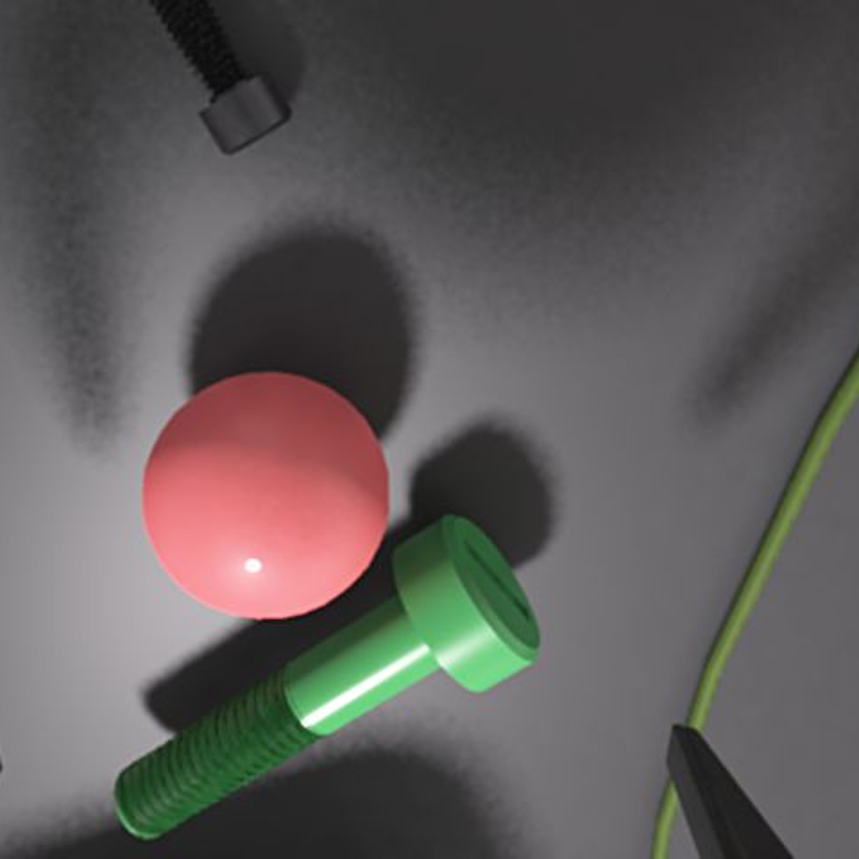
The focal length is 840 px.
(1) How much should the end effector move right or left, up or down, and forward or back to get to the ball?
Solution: That's 0.9cm left, 3.9cm up and 0.9cm forward.
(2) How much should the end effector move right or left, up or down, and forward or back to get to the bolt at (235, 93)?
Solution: That's 1.3cm left, 9.0cm up and 3.3cm forward.
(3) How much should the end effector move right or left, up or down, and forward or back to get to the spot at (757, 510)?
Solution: That's 8.1cm right, 1.1cm up and 4.8cm forward.
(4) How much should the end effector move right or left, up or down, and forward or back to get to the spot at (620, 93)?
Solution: That's 4.5cm right, 8.9cm up and 4.7cm forward.
